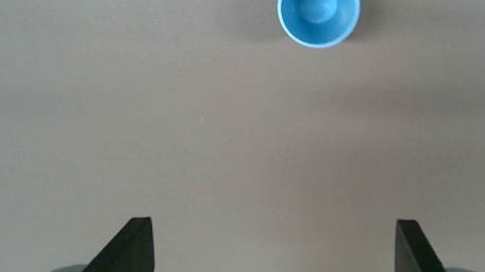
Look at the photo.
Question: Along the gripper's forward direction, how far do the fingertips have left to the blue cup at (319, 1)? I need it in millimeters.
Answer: 338 millimeters

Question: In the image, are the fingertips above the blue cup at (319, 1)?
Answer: no

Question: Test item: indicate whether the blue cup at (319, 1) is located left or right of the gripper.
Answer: right

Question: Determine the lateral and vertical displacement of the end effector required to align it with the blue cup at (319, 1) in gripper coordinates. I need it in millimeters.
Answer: 33 millimeters to the right, then 136 millimeters up

